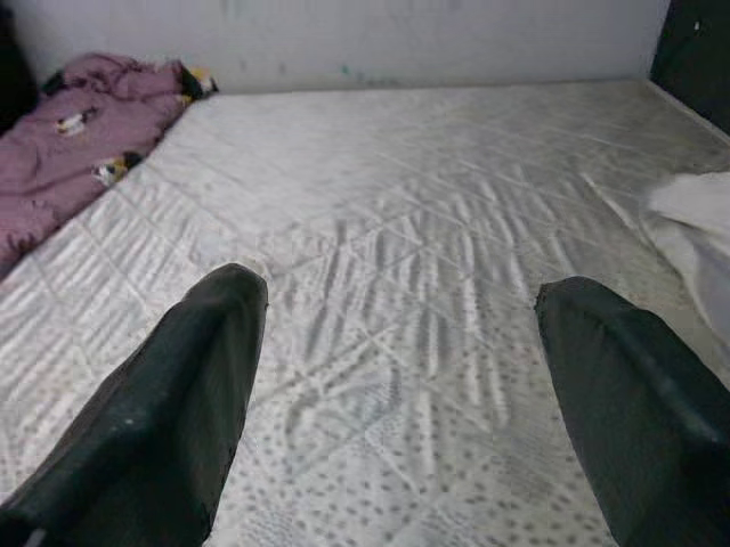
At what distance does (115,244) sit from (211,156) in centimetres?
35.0

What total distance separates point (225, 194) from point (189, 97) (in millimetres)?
611

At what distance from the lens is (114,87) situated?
4.375 feet

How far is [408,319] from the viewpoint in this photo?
618mm

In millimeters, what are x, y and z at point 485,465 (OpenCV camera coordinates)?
(116, 194, 457)

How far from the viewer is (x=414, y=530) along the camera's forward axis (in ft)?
1.357

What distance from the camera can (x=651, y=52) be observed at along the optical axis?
49.56 inches

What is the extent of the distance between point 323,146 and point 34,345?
692 mm

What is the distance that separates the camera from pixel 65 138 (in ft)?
3.706

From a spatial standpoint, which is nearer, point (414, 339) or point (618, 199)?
point (414, 339)

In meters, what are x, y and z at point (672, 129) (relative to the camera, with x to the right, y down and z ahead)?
(0.682, -0.314, 1.033)

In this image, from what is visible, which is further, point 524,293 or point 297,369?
point 524,293

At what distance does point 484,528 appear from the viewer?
412 mm

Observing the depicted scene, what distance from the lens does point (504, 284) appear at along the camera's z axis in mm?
664

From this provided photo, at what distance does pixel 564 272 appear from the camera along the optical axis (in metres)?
0.677

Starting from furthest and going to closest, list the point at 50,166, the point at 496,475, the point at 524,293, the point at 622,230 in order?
1. the point at 50,166
2. the point at 622,230
3. the point at 524,293
4. the point at 496,475

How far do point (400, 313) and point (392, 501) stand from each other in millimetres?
251

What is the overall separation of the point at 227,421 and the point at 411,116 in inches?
46.94

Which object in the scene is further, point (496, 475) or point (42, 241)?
point (42, 241)

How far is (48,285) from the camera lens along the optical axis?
28.68 inches

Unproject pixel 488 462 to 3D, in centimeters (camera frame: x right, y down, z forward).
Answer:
(12.1, 19.2, 46.0)

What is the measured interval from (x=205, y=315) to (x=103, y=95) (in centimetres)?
152.8

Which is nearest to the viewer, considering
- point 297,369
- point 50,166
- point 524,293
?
point 297,369
